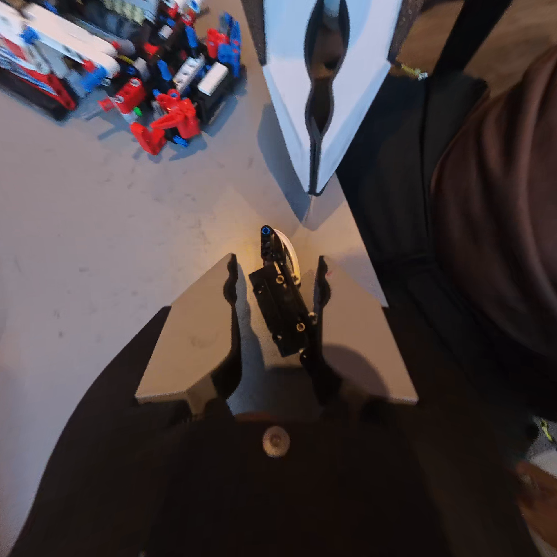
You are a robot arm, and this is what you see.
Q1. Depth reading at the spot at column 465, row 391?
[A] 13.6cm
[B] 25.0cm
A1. [B] 25.0cm

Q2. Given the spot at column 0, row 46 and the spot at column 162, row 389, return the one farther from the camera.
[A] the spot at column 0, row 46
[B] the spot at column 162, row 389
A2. [A] the spot at column 0, row 46

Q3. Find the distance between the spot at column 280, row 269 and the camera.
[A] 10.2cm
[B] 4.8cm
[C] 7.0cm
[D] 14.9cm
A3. [D] 14.9cm

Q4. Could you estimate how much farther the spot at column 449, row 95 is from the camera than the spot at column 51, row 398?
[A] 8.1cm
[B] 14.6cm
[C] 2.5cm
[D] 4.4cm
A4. [B] 14.6cm

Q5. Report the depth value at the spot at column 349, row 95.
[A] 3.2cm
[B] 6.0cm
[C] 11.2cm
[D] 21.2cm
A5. [C] 11.2cm

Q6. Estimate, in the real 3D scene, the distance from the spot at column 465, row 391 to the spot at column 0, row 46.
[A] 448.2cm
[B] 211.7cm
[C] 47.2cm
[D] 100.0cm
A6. [C] 47.2cm

